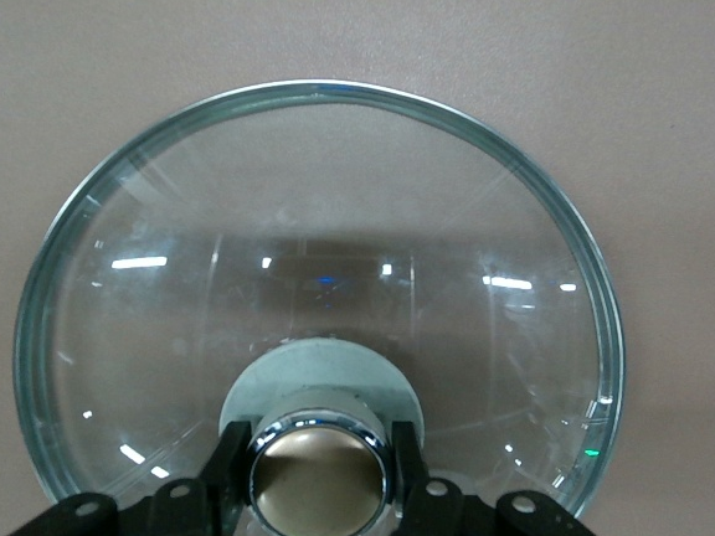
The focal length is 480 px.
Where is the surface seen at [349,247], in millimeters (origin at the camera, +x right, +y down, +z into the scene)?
(-3, -7, 176)

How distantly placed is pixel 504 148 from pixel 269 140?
0.084 metres

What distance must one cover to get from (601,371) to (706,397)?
0.057m

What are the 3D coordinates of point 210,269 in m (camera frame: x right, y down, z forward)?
(-0.054, 0.001, 0.177)

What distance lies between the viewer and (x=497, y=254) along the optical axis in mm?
178

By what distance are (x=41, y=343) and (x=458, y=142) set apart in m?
0.171

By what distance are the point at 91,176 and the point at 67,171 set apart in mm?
15

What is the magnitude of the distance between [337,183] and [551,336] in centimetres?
10.0

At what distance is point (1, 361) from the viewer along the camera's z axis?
0.197 m

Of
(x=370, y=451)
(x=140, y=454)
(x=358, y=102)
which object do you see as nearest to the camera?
(x=370, y=451)

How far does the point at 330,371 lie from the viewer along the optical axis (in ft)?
0.502

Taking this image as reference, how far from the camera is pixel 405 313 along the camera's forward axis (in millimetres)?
181

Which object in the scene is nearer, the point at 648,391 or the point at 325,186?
the point at 325,186

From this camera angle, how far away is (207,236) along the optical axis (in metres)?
0.174

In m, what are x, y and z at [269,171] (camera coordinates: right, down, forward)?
(-0.031, -0.034, 0.171)

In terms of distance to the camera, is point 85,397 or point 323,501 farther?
point 85,397

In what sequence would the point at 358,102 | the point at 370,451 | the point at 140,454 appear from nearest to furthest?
1. the point at 370,451
2. the point at 358,102
3. the point at 140,454

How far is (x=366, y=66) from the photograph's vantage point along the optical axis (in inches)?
6.86

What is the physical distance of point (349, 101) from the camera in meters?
0.170

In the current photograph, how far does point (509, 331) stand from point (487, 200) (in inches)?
1.99

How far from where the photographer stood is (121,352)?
0.598 ft

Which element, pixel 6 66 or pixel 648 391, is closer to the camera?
pixel 6 66

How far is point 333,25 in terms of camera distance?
0.171 meters
